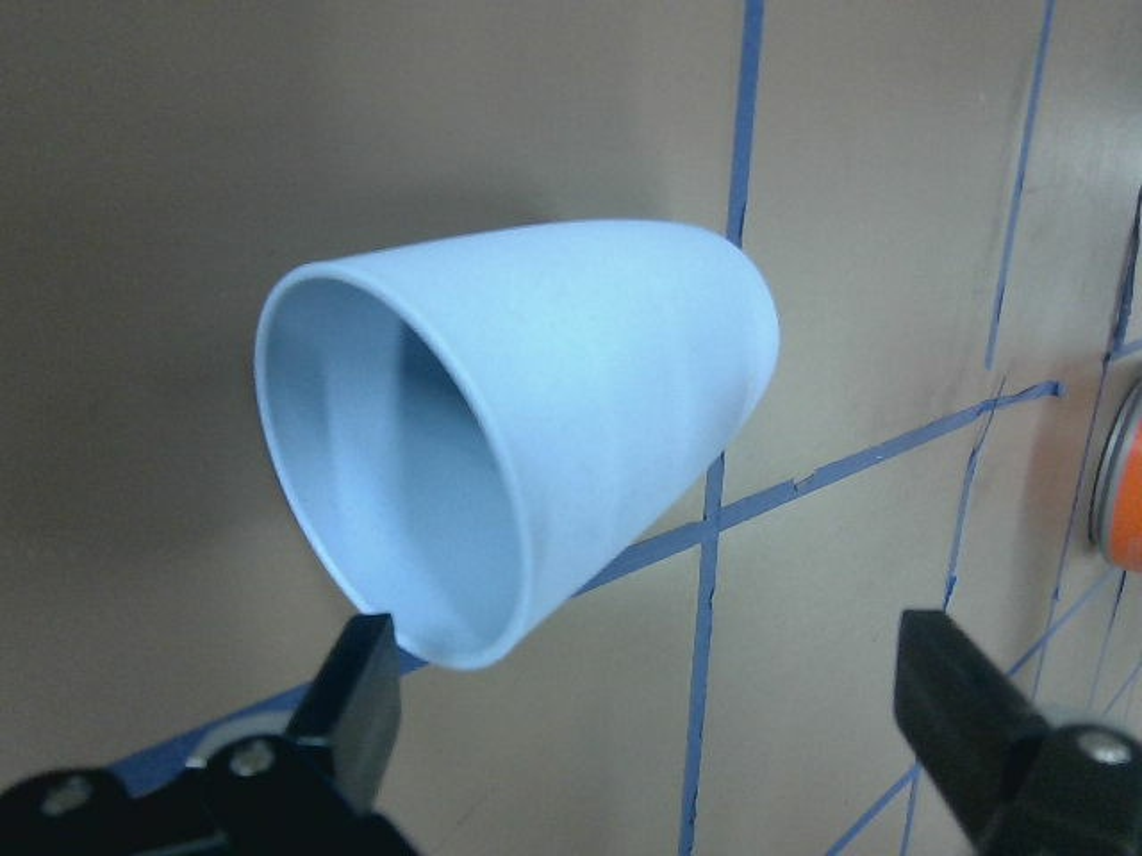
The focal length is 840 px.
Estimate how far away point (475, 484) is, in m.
0.205
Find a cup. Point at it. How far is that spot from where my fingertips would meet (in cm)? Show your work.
Where the fingertips would meet: at (645, 628), depth: about 15.9 cm
Cup: at (489, 405), depth: about 13.1 cm
Ahead = object depth - fingertip depth = 13.1 - 15.9 = -2.8 cm
Right of the fingertips: about -2.6 cm
Down from the fingertips: about -4.2 cm
Straight-line distance = sqrt(ahead^2 + right^2 + down^2) = sqrt((-2.8)^2 + (-2.6)^2 + (-4.2)^2) = 5.7 cm
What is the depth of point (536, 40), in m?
0.205
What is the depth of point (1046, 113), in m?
0.434
